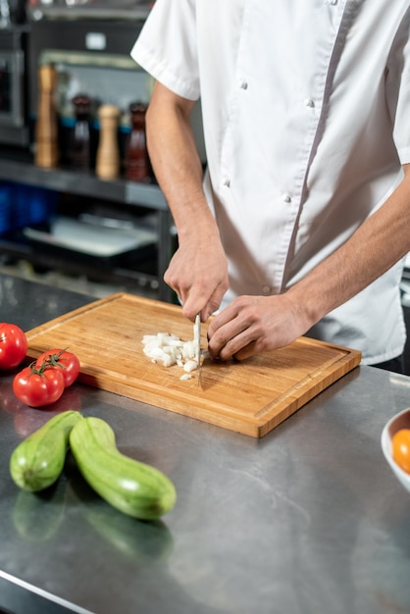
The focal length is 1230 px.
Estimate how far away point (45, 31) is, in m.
3.325
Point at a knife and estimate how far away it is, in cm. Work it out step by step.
Location: (198, 343)
Endpoints: (197, 314), (199, 384)
Span in the image = sqrt((199 - 197)^2 + (384 - 314)^2) = 70 px
Actual span ≈ 11.5 cm
Distance = focal length * actual span / span in the image = 1230 * 11.5 / 70 = 202.1 cm
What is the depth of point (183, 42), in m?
2.273
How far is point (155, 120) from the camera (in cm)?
232.8
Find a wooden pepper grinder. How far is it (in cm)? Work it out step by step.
Location: (46, 120)
Endpoints: (46, 168), (47, 65)
Span in the image = sqrt((47 - 46)^2 + (168 - 65)^2) = 103 px
Actual span ≈ 28.5 cm
Distance = focal length * actual span / span in the image = 1230 * 28.5 / 103 = 340.3 cm
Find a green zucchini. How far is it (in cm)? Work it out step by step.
Location: (120, 473)
Endpoints: (73, 430), (165, 513)
Span in the image = sqrt((165 - 73)^2 + (513 - 430)^2) = 124 px
Actual span ≈ 16.9 cm
Distance = focal length * actual span / span in the image = 1230 * 16.9 / 124 = 167.6 cm
